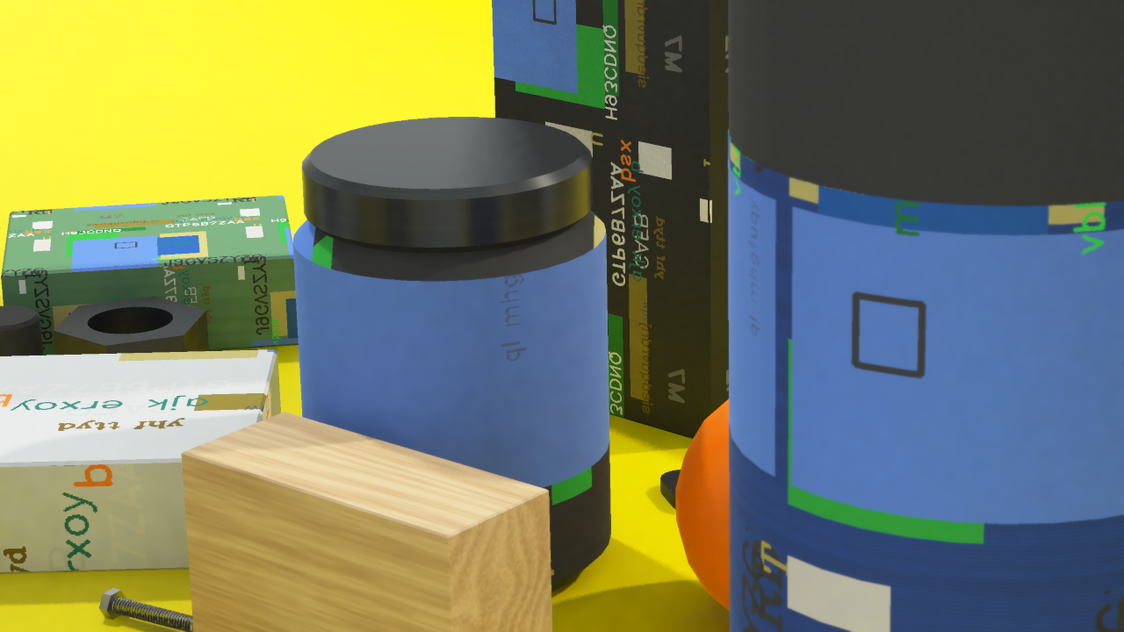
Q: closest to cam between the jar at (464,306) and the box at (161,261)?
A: Going with the jar.
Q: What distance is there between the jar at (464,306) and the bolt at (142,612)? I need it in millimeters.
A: Close to 106 mm.
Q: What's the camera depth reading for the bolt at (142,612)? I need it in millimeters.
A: The depth is 659 mm.
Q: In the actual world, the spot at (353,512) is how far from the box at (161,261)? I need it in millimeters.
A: My estimate is 252 mm.
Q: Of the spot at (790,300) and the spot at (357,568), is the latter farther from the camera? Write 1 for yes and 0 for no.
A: 1
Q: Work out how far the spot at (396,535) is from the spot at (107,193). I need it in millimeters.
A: My estimate is 442 mm.
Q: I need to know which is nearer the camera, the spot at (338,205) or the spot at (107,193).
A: Closer: the spot at (338,205)
